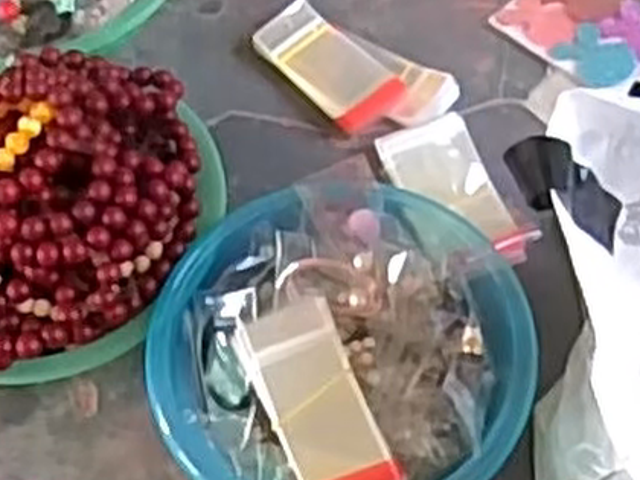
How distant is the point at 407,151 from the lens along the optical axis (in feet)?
2.642

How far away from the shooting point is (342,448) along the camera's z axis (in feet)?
2.062

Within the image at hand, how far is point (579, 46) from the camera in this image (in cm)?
86.2

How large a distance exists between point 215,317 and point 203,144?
5.07 inches

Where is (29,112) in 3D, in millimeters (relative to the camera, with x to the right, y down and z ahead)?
(-175, -77, 677)

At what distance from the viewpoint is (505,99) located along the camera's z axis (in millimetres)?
839

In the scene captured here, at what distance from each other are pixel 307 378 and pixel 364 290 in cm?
6.3

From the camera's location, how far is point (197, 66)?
2.909 feet

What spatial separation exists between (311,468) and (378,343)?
90mm

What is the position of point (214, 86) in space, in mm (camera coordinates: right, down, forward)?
(-82, -120, 873)

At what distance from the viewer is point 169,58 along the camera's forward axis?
0.890 m

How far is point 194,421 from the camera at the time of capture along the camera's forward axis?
66.0 centimetres

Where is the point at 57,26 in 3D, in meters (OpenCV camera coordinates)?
(-0.192, -0.156, 0.819)

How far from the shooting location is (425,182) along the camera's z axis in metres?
0.800

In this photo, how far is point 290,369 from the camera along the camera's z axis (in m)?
0.643
